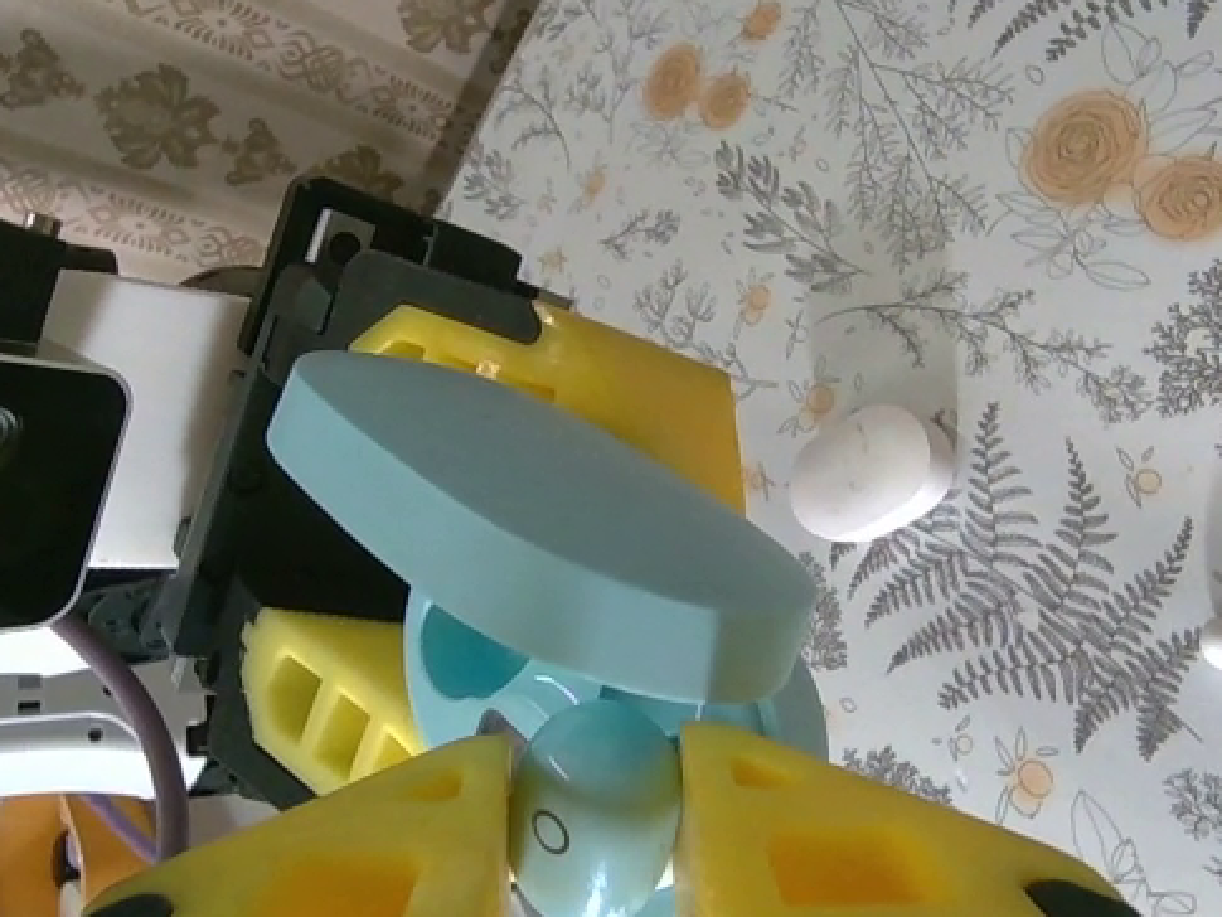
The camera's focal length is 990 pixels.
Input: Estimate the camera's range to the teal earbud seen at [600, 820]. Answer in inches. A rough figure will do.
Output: 3
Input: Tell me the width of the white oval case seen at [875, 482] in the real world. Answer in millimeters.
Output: 61
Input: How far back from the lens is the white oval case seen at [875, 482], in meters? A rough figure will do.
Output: 0.34
